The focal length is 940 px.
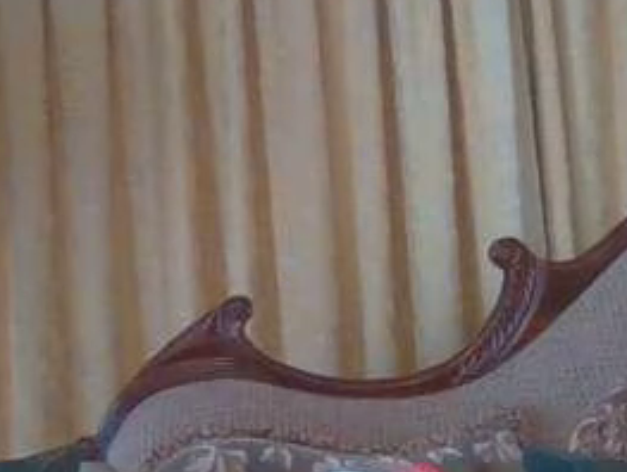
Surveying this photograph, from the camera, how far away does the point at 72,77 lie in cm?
236.4

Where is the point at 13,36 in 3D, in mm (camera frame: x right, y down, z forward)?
(-769, -509, 2354)

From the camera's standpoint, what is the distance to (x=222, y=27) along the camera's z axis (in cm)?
239.1

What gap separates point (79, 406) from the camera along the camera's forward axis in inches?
92.78

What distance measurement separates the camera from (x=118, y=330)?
2364 mm

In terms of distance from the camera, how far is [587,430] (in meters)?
1.644

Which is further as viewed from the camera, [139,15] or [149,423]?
[139,15]

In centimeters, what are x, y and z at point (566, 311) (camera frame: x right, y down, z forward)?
(50.2, 15.1, 190.2)

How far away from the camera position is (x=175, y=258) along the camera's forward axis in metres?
2.370

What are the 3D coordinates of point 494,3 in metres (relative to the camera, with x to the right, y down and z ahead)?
(0.455, -0.587, 2.402)

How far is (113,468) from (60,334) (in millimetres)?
689

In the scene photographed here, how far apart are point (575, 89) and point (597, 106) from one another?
0.250 ft

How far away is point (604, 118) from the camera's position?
8.195ft

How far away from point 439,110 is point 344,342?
0.634 m

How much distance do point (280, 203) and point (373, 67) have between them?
421 millimetres

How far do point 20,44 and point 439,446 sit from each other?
4.818 ft

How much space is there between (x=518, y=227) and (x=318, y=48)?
67.5 centimetres

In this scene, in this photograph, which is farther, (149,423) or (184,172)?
(184,172)

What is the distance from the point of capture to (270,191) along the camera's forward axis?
2390mm

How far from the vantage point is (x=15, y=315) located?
2.347 m
